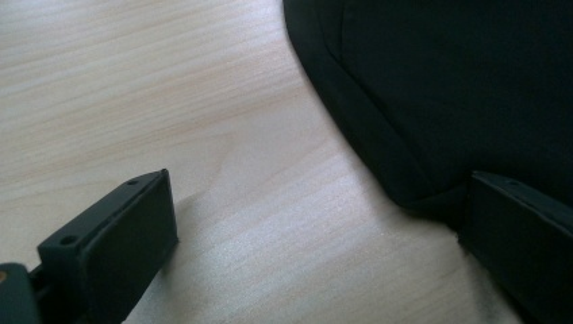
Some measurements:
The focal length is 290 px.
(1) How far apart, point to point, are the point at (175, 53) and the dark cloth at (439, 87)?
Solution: ~5.0 inches.
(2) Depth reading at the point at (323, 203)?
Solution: ~4.9 inches.
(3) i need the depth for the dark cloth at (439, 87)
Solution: ~4.2 inches.
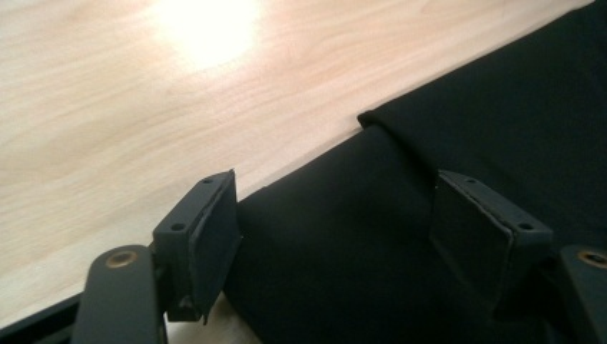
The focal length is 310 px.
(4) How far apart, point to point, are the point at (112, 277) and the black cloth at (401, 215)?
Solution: ~3.8 inches.
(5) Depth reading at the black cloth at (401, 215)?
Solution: ~4.7 inches.
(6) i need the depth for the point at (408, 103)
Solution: ~6.7 inches.
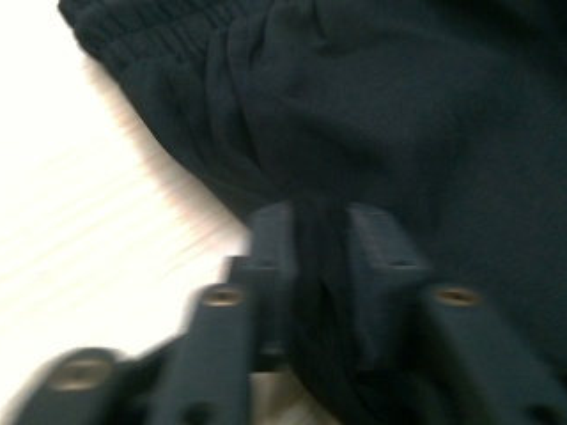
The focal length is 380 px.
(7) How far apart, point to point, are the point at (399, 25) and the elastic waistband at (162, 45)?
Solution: ~4.3 inches.
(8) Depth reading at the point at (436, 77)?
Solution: ~6.5 inches.
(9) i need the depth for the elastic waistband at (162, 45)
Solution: ~6.5 inches.
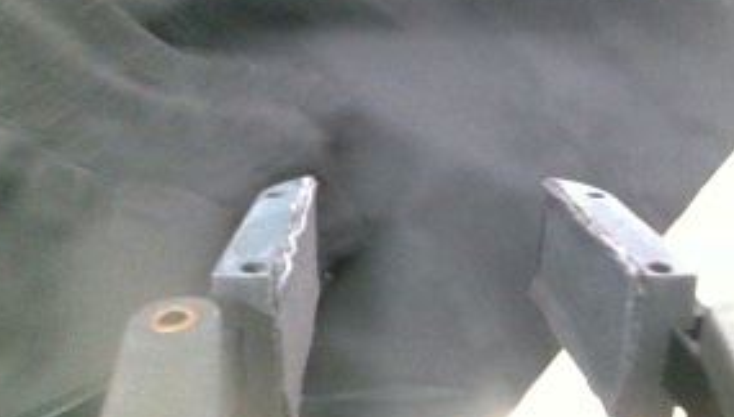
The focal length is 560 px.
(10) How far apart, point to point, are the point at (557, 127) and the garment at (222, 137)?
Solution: ~5.0 inches.
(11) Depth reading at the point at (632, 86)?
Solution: ~8.5 inches.
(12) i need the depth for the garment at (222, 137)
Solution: ~8.3 inches.
